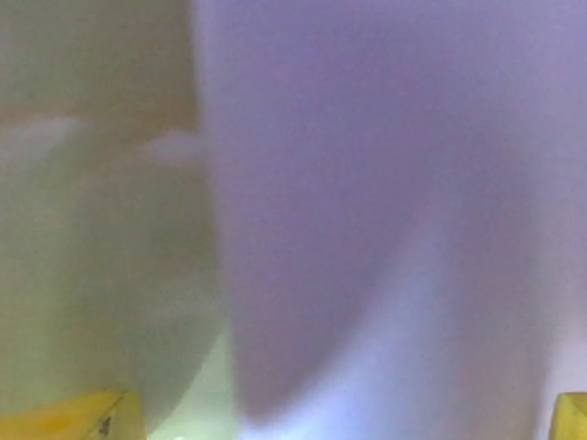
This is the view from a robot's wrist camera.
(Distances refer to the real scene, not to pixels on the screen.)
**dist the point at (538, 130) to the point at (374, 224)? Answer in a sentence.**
Taking depth into account, the point at (538, 130) and the point at (374, 224) are 32 millimetres apart.

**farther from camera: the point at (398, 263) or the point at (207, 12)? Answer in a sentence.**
Of the two, the point at (398, 263) and the point at (207, 12), the farther is the point at (398, 263).

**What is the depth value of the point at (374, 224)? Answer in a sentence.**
The point at (374, 224) appears at a camera distance of 102 millimetres.

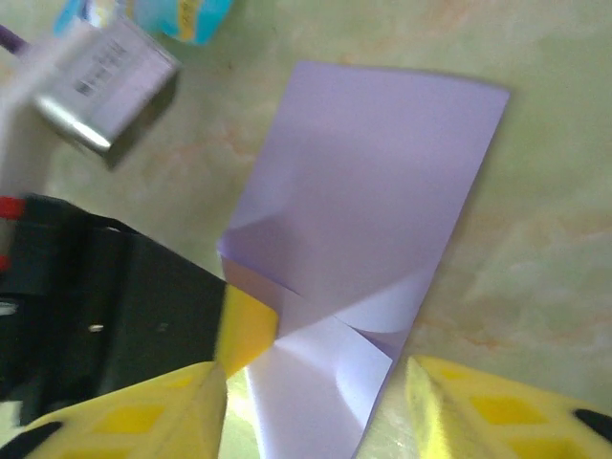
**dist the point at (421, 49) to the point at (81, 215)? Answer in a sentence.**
Taking depth into account, the point at (421, 49) and the point at (81, 215) are 144 millimetres apart.

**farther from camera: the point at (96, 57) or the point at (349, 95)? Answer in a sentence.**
Of the two, the point at (96, 57) and the point at (349, 95), the farther is the point at (349, 95).

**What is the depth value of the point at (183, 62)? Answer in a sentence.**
The point at (183, 62) appears at a camera distance of 215 millimetres.

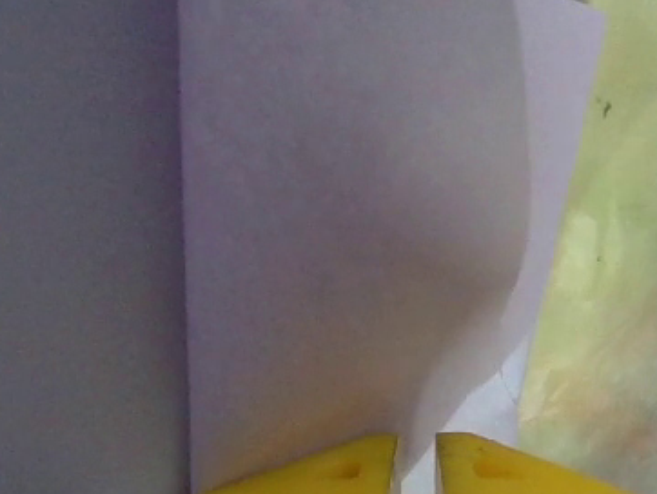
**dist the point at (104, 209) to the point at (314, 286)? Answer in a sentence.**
Taking depth into account, the point at (104, 209) and the point at (314, 286) are 22 millimetres apart.

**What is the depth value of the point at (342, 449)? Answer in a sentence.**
The point at (342, 449) appears at a camera distance of 86 millimetres.

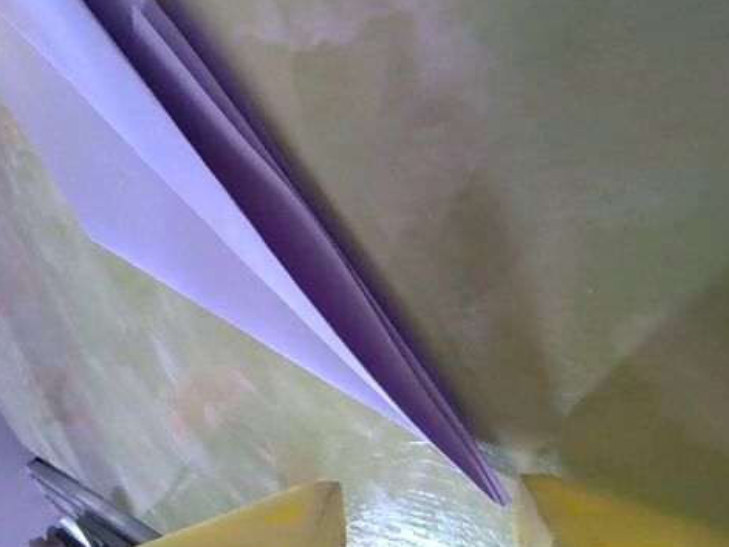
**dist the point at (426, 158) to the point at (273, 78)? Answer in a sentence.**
Taking depth into account, the point at (426, 158) and the point at (273, 78) are 29 millimetres apart.

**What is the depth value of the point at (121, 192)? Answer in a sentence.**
The point at (121, 192) appears at a camera distance of 151 millimetres.

